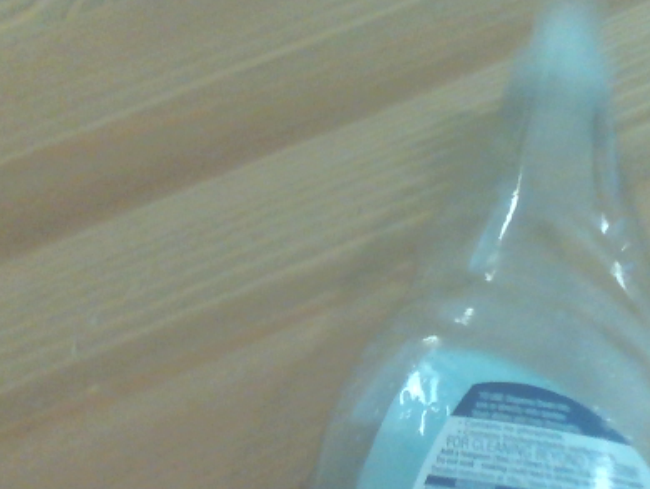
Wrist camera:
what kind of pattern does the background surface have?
wood grain streaks
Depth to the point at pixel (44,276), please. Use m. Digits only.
0.329
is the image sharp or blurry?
It's soft and blurry overall, with most of the label's small print hard to read.
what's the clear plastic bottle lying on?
The bottle is lying on a brown wooden surface.
